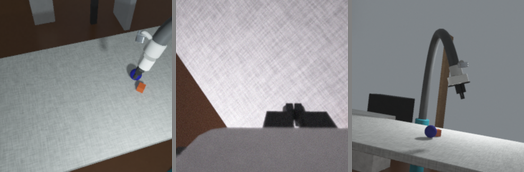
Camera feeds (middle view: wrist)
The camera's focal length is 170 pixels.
Prompt: Nearer to camera: the surface at 249,33, or the surface at 336,79?
Response: the surface at 336,79

Prompt: Depth estimate for the surface at 214,69, please.
Response: approximately 41.2 cm

Prompt: Would you say the surface at 328,82 lies more than 18 cm from where the camera is? Return a boolean.
Response: true

Prompt: Distance of the surface at 336,5 relative to the surface at 249,33?
Response: approximately 18.0 cm

Prompt: what depth is the surface at 313,41 at
Response: approximately 32.0 cm

